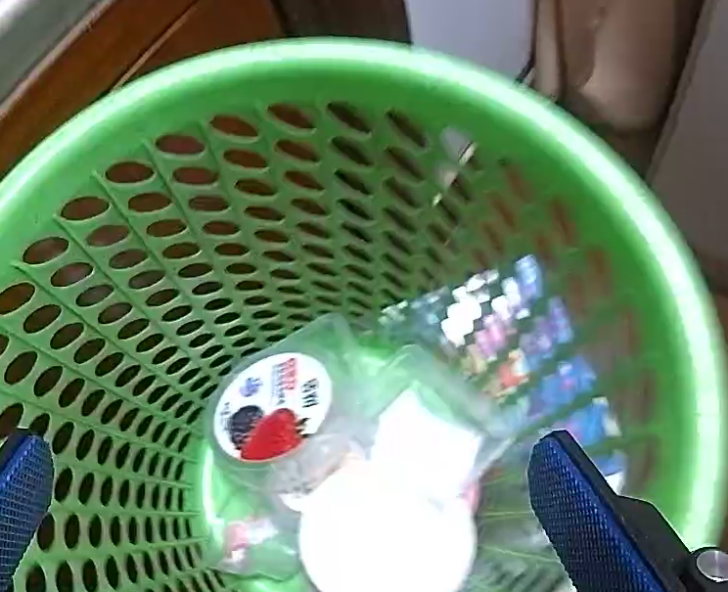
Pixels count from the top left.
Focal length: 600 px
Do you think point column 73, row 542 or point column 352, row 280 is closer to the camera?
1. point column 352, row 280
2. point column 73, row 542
2.
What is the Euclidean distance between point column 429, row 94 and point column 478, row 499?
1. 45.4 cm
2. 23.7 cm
2.
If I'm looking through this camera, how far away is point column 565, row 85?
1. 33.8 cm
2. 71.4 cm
2.
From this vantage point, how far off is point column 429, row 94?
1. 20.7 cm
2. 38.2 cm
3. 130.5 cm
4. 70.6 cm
1.
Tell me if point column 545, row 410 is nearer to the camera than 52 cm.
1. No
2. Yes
2.
